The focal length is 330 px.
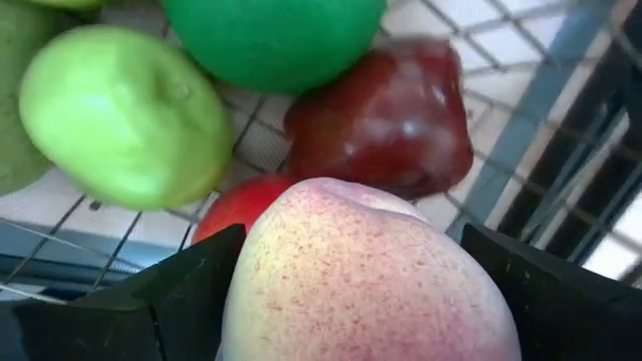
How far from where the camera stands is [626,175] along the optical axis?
215 mm

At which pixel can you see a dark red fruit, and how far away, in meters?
[386, 110], 0.128 meters

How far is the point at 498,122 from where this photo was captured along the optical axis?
0.710 feet

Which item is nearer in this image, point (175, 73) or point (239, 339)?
point (239, 339)

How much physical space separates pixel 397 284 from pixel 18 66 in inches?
5.95

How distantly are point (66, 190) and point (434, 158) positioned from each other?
203 millimetres

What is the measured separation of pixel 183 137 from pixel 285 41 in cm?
5.6

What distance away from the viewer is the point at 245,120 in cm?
18.7

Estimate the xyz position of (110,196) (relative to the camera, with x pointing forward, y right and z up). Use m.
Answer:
(0.128, -0.084, -0.005)

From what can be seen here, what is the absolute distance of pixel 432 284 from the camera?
0.224 feet

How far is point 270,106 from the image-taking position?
0.610ft

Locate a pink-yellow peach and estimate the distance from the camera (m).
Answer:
(361, 271), 0.070 m

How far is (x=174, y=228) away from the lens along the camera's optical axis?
209mm

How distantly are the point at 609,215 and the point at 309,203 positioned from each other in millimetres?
260

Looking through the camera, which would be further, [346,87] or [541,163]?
[541,163]

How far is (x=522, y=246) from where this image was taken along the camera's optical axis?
0.09 metres

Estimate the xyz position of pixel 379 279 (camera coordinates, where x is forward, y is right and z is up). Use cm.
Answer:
(6.8, 1.2, -2.0)

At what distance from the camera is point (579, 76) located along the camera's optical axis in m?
0.20
